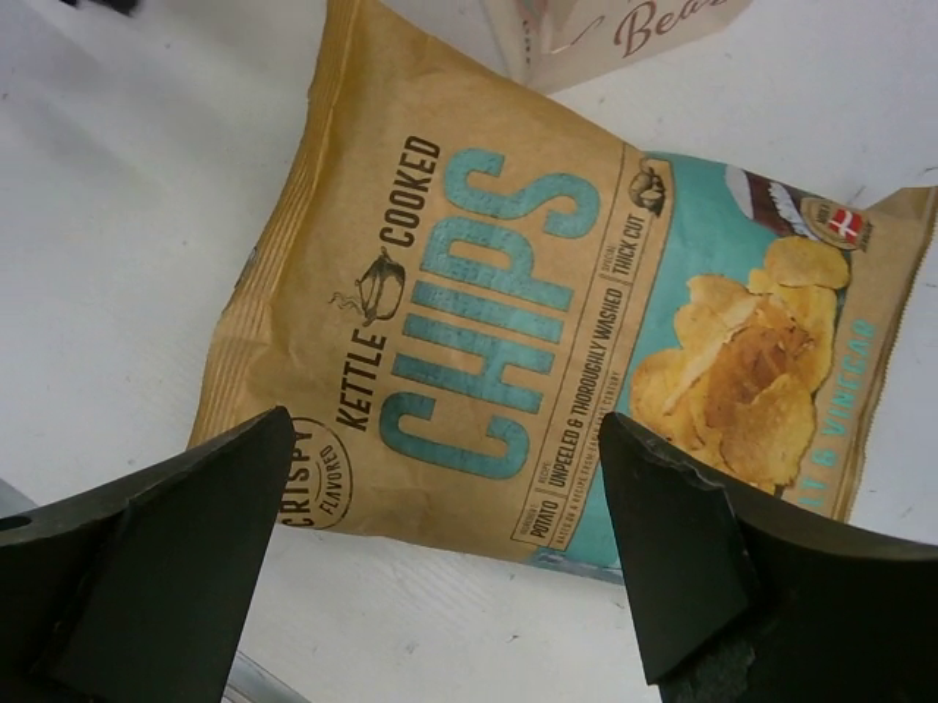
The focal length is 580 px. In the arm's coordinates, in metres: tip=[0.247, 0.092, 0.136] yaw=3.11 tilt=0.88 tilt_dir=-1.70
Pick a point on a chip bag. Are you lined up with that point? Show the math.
Chip bag: at (477, 277)
Going straight down, the gripper lands at: (435, 405)
Gap right in the image ~ 0.015 m
Gap up in the image ~ 0.043 m
Image right, in the arm's axes = (cos(yaw), sin(yaw)) = (cos(3.11), sin(3.11)) = (-1.000, 0.032)
Image up, in the arm's axes = (-sin(yaw), cos(yaw)) = (-0.032, -1.000)
Move = gap right * image right + gap up * image up = 0.015 * (-1.000, 0.032) + 0.043 * (-0.032, -1.000) = (-0.016, -0.043) m
Goal = tip + move = (0.247, 0.092) + (-0.016, -0.043) = (0.231, 0.049) m
Distance to move = sqrt((-0.016)**2 + (-0.043)**2) = 0.046 m
Lined up (within 0.02 m)? 0.046 >= 0.02, so no
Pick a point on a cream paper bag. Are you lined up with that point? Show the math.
Cream paper bag: at (559, 43)
Going straight down, the gripper lands at: (435, 405)
Gap right in the image ~ 0.047 m
Gap up in the image ~ 0.135 m
Image right, in the arm's axes = (cos(yaw), sin(yaw)) = (cos(3.11), sin(3.11)) = (-1.000, 0.032)
Image up, in the arm's axes = (-sin(yaw), cos(yaw)) = (-0.032, -1.000)
Move = gap right * image right + gap up * image up = 0.047 * (-1.000, 0.032) + 0.135 * (-0.032, -1.000) = (-0.051, -0.133) m
Goal = tip + move = (0.247, 0.092) + (-0.051, -0.133) = (0.196, -0.041) m
Distance to move = sqrt((-0.051)**2 + (-0.133)**2) = 0.142 m
Lined up (within 0.02 m)? 0.142 >= 0.02, so no
